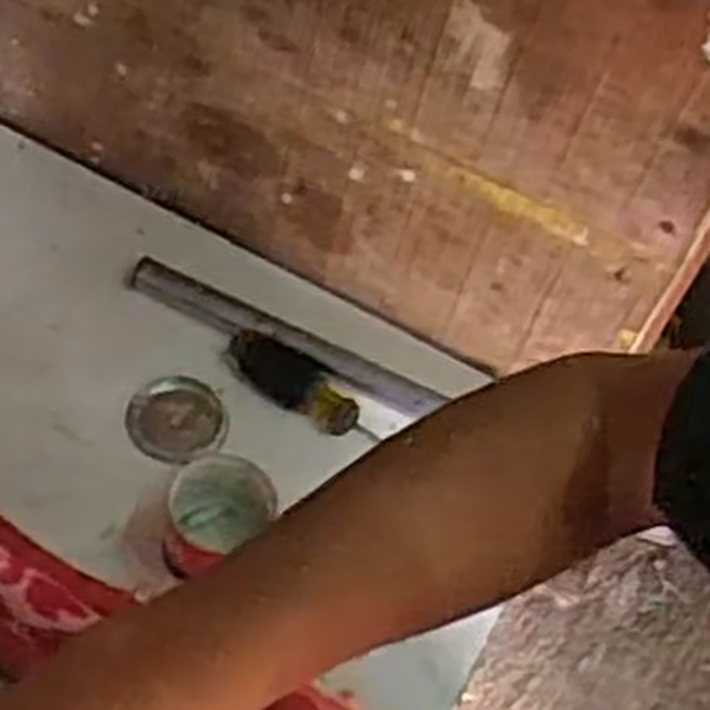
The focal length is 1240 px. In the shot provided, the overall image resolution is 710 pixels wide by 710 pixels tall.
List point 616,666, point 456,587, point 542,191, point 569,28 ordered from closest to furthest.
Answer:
point 456,587
point 569,28
point 542,191
point 616,666

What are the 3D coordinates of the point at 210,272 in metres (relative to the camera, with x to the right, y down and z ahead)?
(-0.111, -0.063, 0.944)

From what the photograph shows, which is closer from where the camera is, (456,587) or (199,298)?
(456,587)

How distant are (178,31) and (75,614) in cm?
41.1

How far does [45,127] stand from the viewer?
994 millimetres

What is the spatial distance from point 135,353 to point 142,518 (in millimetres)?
141

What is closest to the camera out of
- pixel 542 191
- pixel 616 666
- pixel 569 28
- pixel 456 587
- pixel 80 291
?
pixel 456 587

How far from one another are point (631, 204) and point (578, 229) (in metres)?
0.041

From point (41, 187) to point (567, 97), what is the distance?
44.0 cm

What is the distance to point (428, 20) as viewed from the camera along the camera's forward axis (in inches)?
30.22

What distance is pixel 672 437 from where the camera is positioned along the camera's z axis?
1.419ft

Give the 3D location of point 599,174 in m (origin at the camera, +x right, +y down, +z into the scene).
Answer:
(0.146, -0.109, 0.788)

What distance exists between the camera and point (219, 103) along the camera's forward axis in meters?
0.898

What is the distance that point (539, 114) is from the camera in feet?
2.547

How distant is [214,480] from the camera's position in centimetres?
83.2

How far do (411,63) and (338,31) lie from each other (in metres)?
0.052

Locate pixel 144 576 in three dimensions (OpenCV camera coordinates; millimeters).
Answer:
(-139, 146, 803)

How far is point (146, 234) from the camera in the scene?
96.9 cm

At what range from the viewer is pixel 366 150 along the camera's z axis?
0.864 metres

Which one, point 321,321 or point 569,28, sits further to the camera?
point 321,321

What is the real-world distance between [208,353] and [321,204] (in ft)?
0.451

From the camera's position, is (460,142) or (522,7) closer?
(522,7)

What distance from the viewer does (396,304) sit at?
37.30 inches
